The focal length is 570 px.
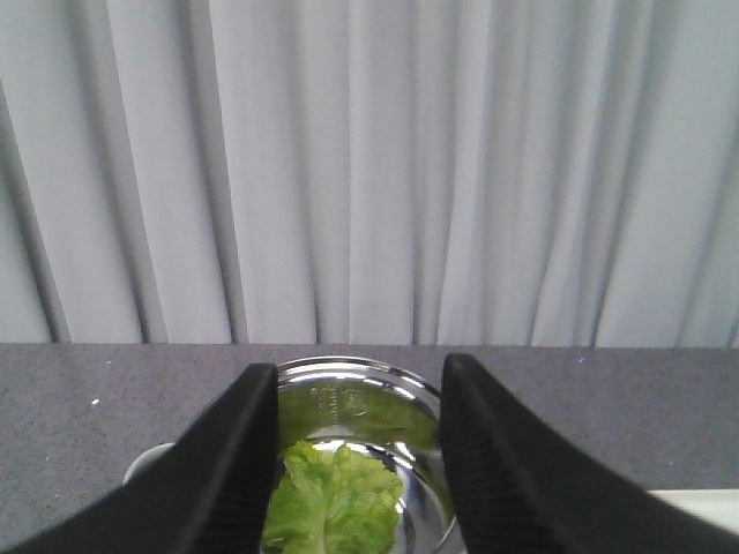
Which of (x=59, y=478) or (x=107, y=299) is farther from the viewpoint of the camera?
(x=107, y=299)

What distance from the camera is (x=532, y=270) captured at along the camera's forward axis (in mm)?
752

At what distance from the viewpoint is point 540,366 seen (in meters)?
0.733

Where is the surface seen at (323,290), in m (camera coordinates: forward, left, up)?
(0.788, 0.045, -0.054)

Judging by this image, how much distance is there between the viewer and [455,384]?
10.5 centimetres

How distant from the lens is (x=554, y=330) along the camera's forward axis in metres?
0.780

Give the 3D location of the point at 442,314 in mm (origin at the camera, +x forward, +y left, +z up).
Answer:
(781, -118, -86)

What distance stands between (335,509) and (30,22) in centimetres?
59.7

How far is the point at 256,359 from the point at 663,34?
24.03 inches

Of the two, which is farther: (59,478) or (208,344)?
(208,344)

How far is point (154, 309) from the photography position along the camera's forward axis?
80.6 cm

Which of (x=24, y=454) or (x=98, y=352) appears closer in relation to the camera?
(x=24, y=454)

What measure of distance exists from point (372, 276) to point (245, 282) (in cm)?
16.9

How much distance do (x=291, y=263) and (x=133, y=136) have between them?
0.802ft

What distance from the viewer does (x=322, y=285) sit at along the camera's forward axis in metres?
0.785

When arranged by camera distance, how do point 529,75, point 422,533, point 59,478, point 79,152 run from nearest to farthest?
point 422,533, point 59,478, point 529,75, point 79,152

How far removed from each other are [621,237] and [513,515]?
0.719 m

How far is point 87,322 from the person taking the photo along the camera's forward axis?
0.807m

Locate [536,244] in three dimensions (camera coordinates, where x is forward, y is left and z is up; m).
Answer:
(0.733, -0.230, 0.010)

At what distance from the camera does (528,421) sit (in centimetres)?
9.0

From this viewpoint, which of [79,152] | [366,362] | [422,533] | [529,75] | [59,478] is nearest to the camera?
[422,533]

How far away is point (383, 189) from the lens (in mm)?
703
